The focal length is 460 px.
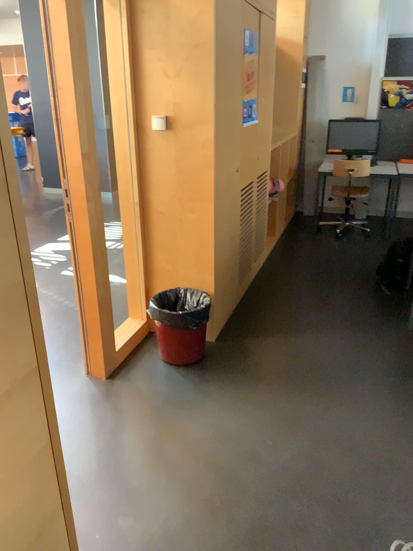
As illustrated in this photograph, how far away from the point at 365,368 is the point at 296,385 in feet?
1.55

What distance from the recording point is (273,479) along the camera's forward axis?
1939mm

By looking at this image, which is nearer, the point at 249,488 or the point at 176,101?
the point at 249,488

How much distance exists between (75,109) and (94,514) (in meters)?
1.73

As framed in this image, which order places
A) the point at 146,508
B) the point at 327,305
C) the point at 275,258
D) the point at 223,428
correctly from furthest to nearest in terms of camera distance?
the point at 275,258
the point at 327,305
the point at 223,428
the point at 146,508

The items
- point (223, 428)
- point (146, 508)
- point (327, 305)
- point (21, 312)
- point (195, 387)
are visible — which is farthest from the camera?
point (327, 305)

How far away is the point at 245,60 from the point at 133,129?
39.6 inches

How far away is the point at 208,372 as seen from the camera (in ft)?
8.84

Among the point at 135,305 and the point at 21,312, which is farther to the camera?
the point at 135,305

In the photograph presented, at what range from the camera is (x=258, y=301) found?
3602mm

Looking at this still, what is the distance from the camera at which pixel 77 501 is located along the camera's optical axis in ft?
6.02

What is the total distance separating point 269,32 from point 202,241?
171 cm

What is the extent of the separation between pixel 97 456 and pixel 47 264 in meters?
2.57

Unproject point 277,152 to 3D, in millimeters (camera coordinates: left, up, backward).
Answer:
(-760, 1232, -4844)

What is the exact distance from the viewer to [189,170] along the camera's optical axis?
269cm

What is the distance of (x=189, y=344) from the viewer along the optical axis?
2.73 metres

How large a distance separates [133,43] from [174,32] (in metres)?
0.24

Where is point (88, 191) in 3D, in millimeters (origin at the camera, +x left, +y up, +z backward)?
(588, 390, -2293)

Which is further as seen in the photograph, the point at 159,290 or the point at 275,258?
the point at 275,258

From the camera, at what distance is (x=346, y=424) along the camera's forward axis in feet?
7.41

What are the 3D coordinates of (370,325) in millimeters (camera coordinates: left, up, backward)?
(-1155, -390, -3221)

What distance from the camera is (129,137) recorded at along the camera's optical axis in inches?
105

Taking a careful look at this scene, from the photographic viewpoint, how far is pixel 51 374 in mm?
2633
